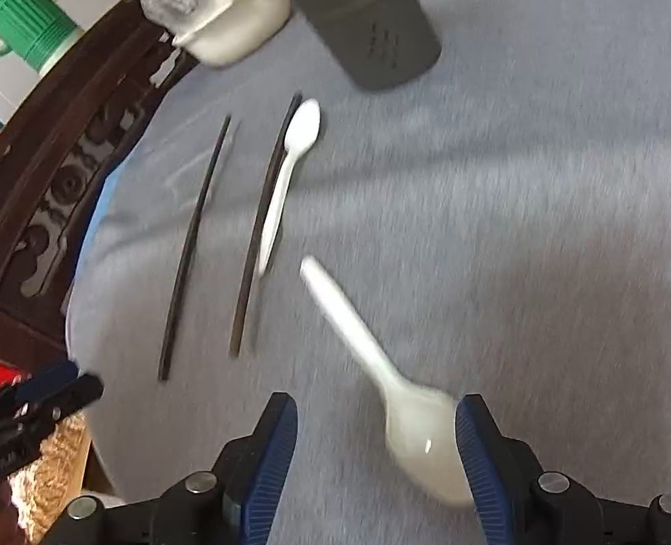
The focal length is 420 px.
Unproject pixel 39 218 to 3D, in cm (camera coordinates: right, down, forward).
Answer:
(-41.5, -7.9, 47.3)

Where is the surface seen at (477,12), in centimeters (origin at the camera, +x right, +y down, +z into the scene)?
(10.6, -20.7, 26.9)

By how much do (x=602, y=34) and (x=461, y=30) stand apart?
108mm

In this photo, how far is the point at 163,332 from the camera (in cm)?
27.1

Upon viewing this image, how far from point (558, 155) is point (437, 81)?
0.108 meters

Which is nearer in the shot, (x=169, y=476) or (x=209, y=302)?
(x=169, y=476)

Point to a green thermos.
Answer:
(20, 11)

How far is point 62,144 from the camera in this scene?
0.496m

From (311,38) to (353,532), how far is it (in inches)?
17.71

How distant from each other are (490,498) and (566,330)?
0.081 m

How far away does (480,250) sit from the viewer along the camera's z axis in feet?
0.553

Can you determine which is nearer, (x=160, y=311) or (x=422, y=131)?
(x=422, y=131)

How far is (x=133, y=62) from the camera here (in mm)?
590

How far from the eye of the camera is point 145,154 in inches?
19.86

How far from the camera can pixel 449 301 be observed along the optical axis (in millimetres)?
165

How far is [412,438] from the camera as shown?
146mm

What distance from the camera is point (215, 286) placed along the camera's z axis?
26.0 centimetres

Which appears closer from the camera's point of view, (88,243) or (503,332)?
(503,332)
